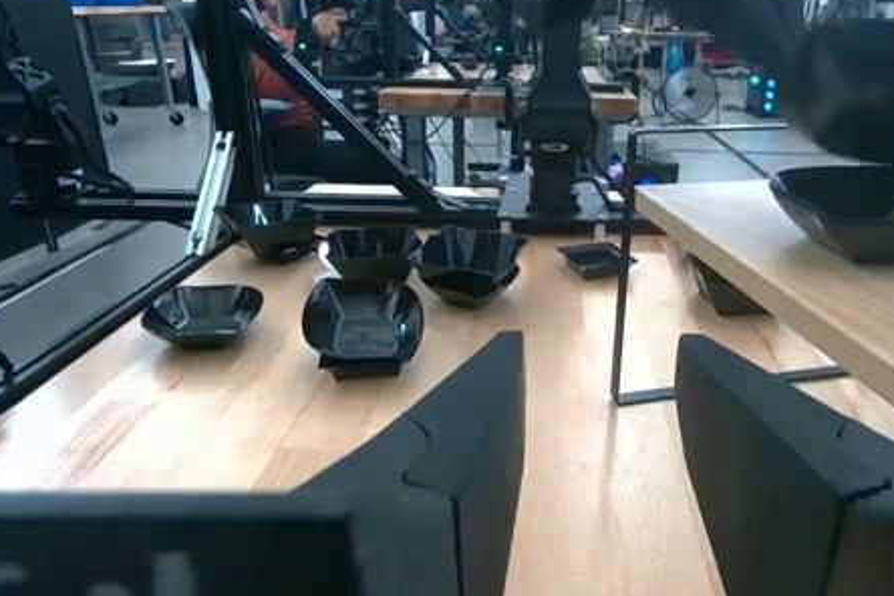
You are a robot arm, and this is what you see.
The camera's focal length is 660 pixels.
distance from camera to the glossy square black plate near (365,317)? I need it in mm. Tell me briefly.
Measured from the camera, the glossy square black plate near (365,317) is 523 mm away.
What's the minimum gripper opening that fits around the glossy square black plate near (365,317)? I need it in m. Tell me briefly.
The width of the glossy square black plate near (365,317) is 0.090 m.
